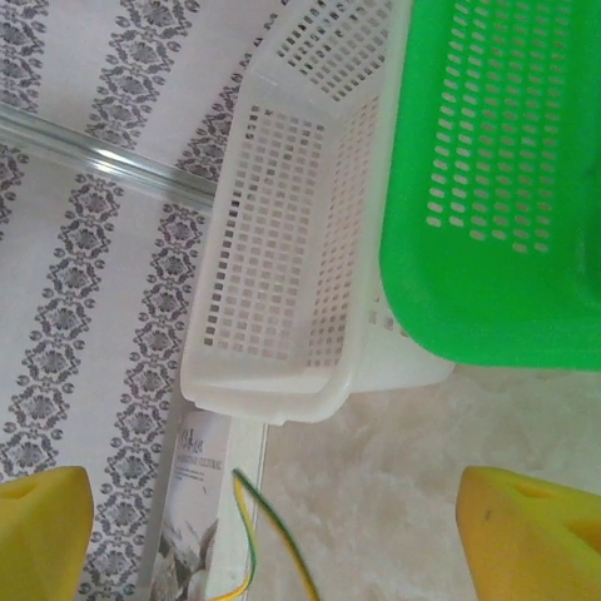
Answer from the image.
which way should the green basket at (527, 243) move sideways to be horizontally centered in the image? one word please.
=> left
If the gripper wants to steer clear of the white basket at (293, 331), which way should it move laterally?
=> left
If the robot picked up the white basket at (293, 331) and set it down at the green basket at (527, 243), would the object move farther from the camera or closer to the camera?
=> closer
